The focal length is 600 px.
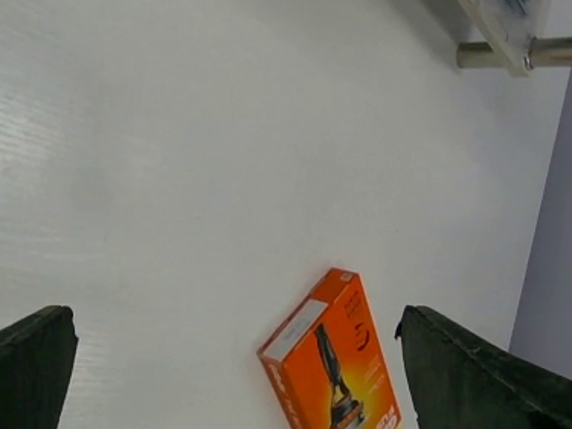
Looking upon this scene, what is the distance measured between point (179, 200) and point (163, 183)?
0.015 metres

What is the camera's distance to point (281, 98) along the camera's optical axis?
1.294 ft

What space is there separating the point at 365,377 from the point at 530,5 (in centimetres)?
33.5

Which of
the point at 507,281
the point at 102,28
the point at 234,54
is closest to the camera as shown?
the point at 102,28

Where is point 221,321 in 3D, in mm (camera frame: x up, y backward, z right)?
(-68, -377, -41)

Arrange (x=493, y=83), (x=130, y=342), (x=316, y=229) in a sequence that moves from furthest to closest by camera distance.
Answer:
(x=493, y=83)
(x=316, y=229)
(x=130, y=342)

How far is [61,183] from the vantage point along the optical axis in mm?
281

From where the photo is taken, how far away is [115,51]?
0.295 metres

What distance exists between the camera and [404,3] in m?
0.496

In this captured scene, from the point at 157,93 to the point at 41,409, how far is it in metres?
0.223

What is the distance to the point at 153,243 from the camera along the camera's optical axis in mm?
327

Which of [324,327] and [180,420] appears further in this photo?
[324,327]

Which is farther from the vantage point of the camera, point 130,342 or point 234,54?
point 234,54

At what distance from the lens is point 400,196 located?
1.743ft

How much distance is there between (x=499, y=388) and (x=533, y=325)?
82.8 cm

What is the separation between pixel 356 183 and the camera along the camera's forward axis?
1.558 ft

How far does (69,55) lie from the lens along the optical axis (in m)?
0.277

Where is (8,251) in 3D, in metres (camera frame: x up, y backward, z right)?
(-0.017, -0.264, -0.126)

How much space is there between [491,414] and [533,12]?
49.9 cm

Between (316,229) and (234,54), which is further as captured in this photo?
(316,229)

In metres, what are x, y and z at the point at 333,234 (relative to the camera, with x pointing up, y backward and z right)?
(-0.016, -0.459, 0.036)

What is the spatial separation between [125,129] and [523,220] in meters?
0.623

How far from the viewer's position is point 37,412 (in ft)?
0.393
